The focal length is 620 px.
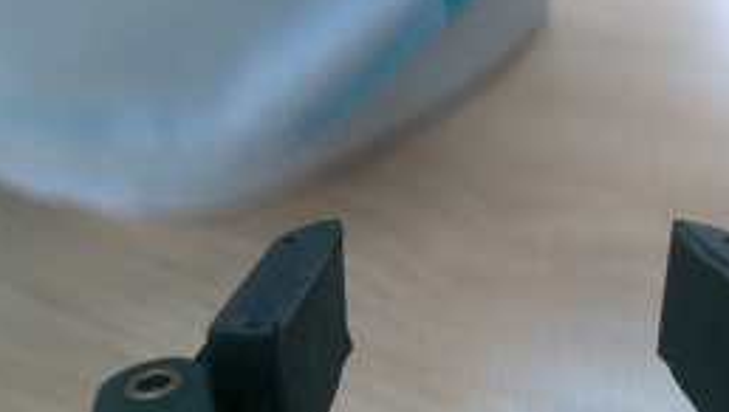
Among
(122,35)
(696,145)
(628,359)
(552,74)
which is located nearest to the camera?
(122,35)

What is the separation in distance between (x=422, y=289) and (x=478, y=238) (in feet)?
0.071

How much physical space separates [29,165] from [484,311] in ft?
0.350

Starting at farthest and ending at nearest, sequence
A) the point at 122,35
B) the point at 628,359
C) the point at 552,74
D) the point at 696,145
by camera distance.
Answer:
the point at 552,74 > the point at 696,145 > the point at 628,359 > the point at 122,35

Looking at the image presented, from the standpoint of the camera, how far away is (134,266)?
19.5cm

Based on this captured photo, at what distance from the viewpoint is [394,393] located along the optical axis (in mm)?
147

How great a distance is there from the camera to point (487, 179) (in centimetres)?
18.1

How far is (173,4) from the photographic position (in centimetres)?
11.5

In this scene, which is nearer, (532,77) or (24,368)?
(24,368)

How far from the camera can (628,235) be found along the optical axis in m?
0.156

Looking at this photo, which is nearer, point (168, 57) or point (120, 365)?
point (168, 57)

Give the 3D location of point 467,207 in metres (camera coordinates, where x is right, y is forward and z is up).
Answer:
(0.030, 0.176, 0.000)

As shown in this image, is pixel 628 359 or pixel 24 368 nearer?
pixel 628 359

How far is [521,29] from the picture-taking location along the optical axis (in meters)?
0.197

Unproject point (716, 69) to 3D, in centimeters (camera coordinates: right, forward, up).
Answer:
(11.3, 18.5, 4.4)

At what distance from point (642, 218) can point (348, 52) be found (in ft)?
0.296

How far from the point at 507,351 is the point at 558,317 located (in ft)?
0.051

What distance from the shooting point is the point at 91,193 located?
159 millimetres

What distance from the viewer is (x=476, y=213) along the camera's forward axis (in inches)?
6.86

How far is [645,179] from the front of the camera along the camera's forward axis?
166mm

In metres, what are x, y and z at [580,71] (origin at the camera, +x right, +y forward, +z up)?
(0.072, 0.199, 0.045)

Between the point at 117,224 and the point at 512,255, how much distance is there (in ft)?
0.415
